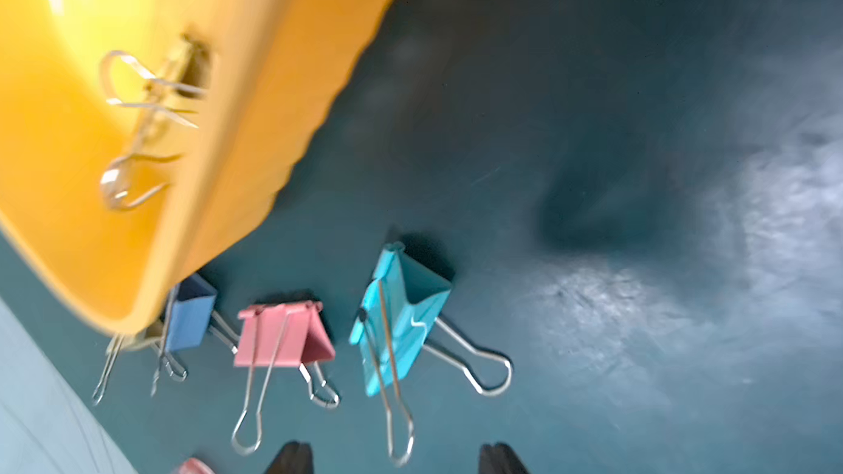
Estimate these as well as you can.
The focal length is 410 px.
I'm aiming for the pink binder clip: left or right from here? The answer is left.
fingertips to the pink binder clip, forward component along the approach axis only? Something like 86 mm.
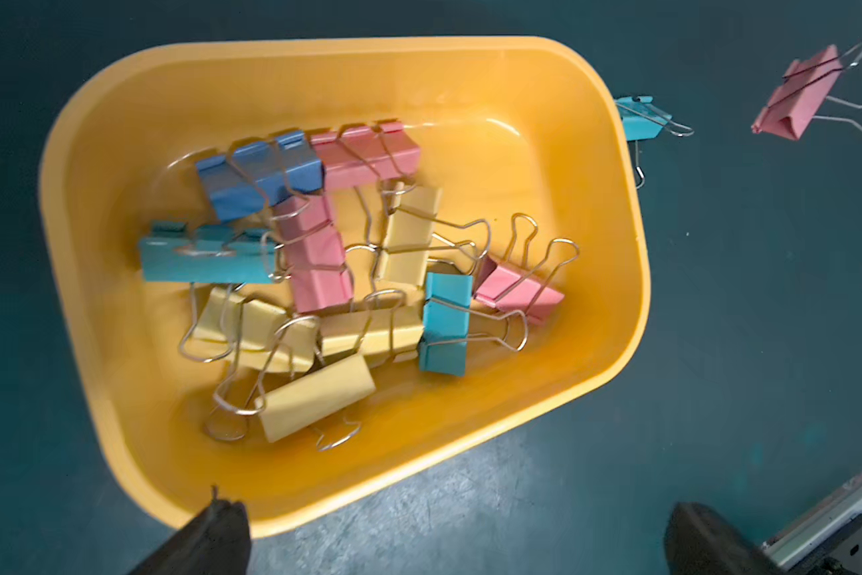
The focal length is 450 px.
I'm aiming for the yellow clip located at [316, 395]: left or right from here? The answer is left.
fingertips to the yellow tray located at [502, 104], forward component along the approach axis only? Something like 212 mm.
